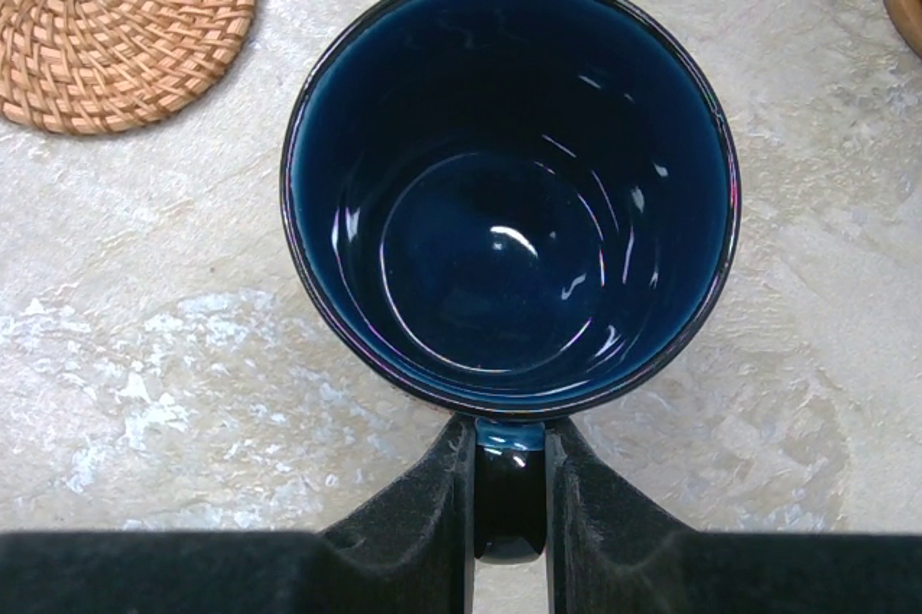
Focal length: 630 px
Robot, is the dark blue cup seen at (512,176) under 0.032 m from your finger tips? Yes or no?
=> no
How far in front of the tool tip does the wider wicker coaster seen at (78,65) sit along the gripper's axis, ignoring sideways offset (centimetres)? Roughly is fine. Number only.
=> 11
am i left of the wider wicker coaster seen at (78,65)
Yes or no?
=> no
